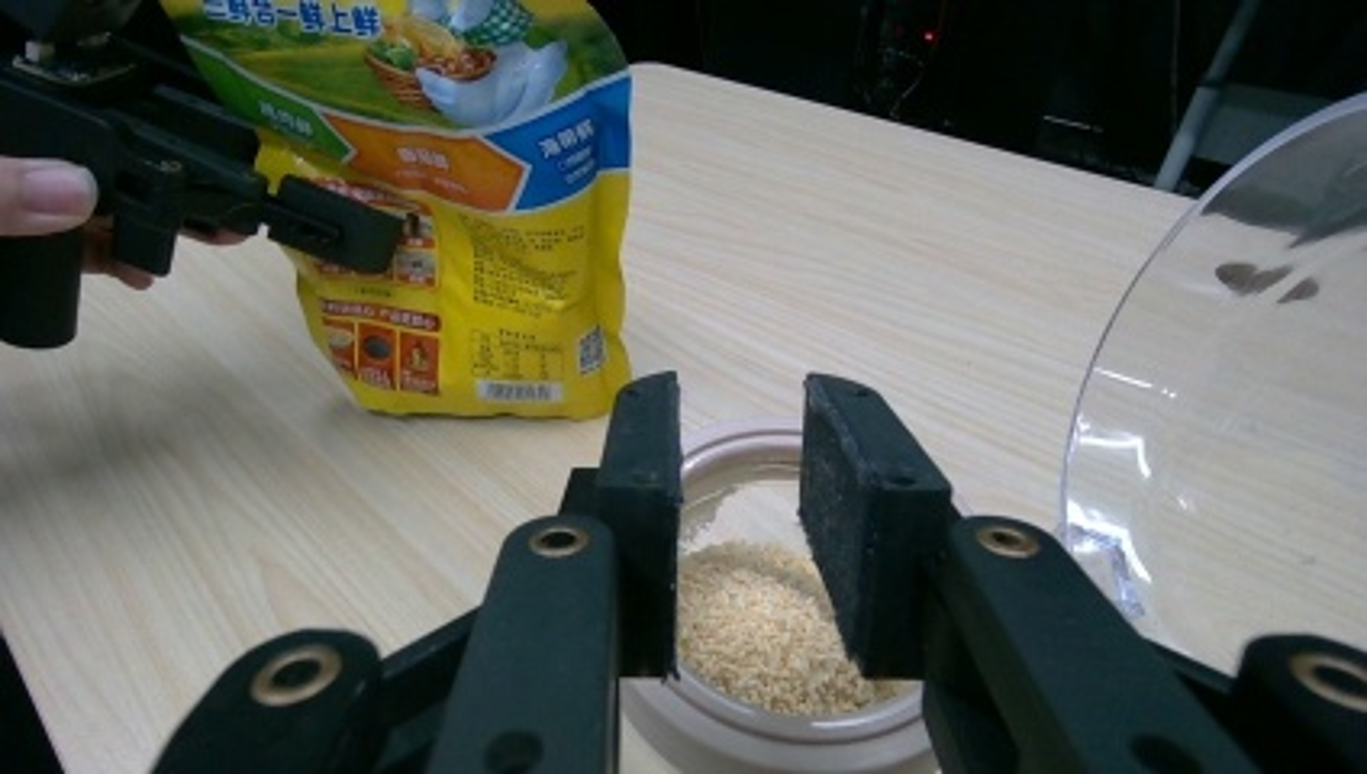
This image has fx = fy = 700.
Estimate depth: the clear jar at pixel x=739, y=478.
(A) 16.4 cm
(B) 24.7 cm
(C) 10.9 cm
A
